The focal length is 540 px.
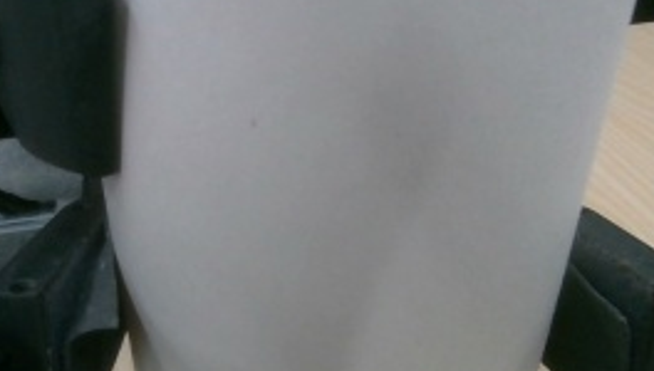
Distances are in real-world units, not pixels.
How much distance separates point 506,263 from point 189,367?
4.1 centimetres

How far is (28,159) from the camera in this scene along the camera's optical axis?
4.437 feet

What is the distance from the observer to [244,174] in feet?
0.180

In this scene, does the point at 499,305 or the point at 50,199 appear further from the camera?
the point at 50,199

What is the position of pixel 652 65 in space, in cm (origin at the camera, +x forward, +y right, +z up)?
(42.8, 24.1, 9.0)

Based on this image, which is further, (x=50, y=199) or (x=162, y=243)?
(x=50, y=199)

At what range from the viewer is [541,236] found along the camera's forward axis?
2.62 inches

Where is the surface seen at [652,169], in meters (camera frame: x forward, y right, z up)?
(0.326, 0.184, 0.009)

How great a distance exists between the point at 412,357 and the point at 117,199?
41 mm

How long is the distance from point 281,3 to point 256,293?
3.2 centimetres

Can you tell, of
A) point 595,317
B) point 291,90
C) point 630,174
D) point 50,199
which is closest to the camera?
point 291,90

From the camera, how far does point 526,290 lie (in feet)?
0.227

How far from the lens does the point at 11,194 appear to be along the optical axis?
1.169 m

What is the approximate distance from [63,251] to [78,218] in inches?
0.43

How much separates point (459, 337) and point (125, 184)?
1.74 inches

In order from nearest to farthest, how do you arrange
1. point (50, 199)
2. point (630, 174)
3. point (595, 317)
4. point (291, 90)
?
point (291, 90) < point (595, 317) < point (630, 174) < point (50, 199)

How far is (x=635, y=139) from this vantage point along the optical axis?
350 mm

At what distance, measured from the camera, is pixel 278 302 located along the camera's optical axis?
0.061 meters

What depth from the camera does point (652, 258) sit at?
78 mm

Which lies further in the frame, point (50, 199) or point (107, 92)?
point (50, 199)

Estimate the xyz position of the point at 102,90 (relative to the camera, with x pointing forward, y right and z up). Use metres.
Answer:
(0.060, -0.026, 0.011)

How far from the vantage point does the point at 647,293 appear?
7.2 cm

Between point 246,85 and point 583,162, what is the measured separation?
4.1 cm
